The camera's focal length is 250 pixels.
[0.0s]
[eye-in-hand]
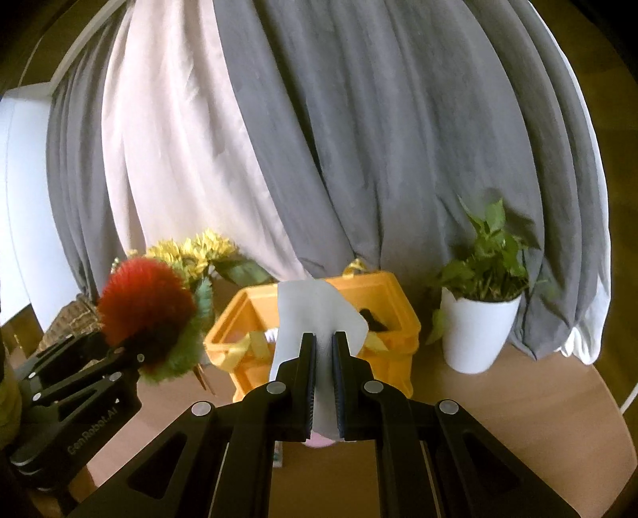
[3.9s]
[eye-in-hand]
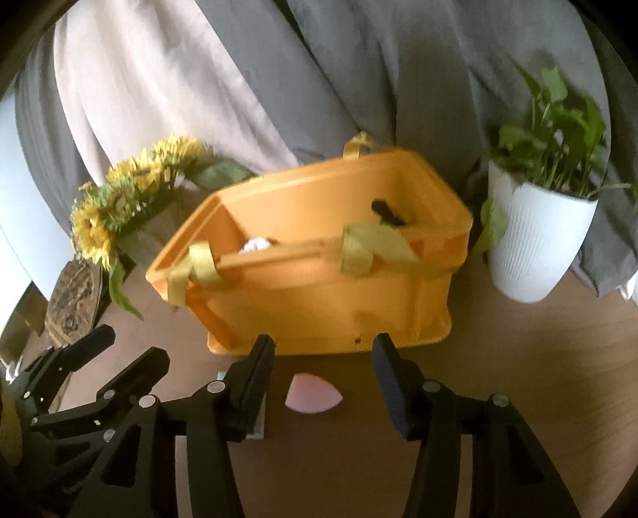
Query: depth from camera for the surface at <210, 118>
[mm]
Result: 300 mm.
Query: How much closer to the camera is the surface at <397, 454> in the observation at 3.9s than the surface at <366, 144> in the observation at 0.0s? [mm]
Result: 242 mm.
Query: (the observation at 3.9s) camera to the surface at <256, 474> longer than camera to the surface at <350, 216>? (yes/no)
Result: No.
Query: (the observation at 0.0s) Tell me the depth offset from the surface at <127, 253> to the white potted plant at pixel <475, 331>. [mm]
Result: -267 mm.
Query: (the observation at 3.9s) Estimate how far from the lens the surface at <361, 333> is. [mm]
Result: 243 mm.
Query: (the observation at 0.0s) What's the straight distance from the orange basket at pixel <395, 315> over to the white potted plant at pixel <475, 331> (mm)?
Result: 126 mm.
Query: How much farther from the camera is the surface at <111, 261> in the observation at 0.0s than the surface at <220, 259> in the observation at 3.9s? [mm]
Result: 430 mm.
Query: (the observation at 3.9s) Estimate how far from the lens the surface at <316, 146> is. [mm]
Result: 335 mm.
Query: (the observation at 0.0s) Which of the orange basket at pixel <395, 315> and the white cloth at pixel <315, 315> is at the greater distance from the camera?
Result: The orange basket.
